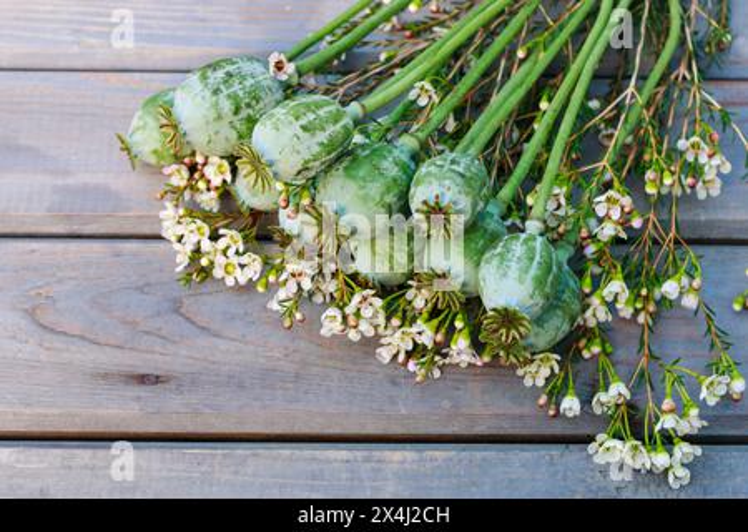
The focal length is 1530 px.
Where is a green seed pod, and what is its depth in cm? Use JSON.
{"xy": [225, 103], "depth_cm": 62.8}
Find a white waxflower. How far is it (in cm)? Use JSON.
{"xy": [539, 369], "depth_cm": 62.8}
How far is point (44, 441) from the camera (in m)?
0.637
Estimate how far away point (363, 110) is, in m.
0.619
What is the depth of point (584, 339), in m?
0.635
